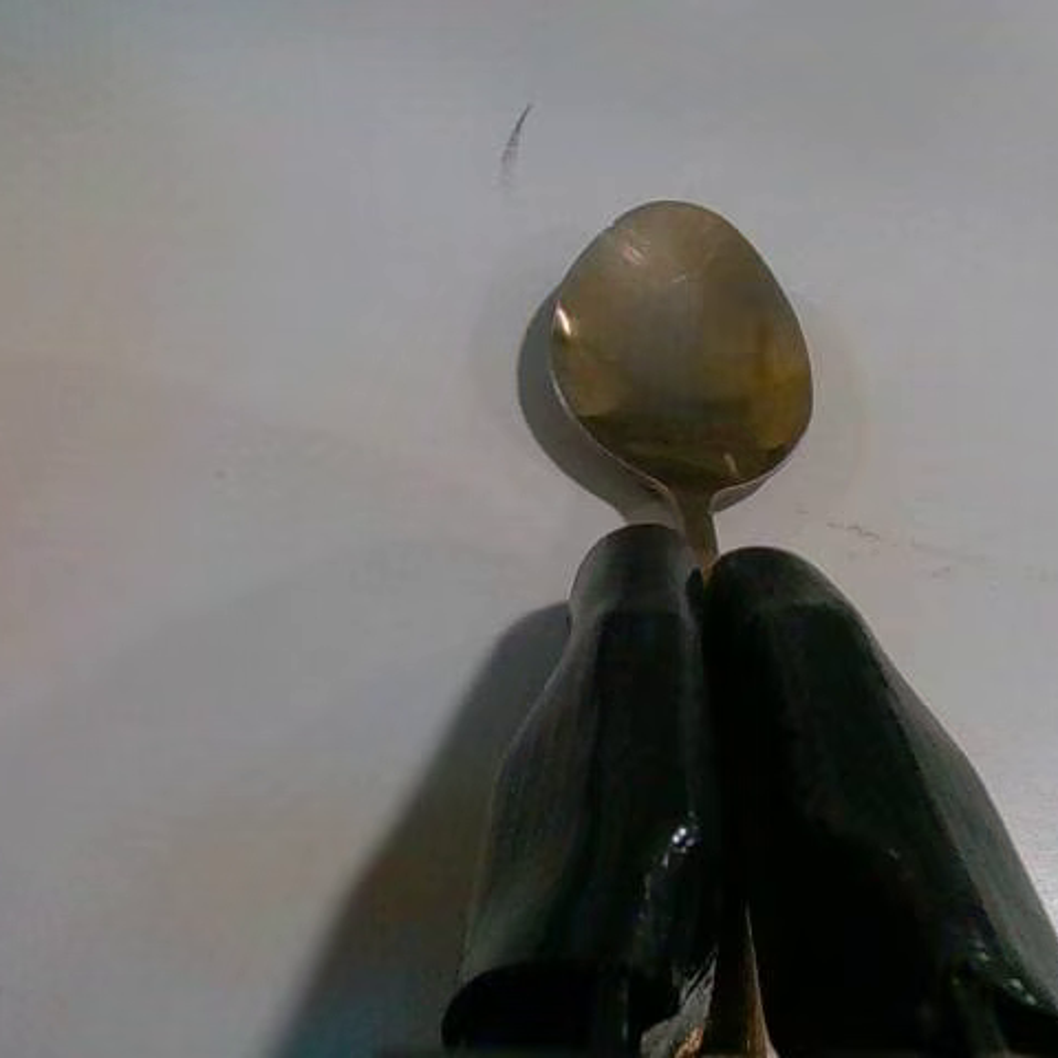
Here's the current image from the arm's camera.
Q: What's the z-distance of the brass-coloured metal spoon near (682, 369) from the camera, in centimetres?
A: Its depth is about 12.3cm.
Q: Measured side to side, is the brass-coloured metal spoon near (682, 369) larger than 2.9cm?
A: Yep.
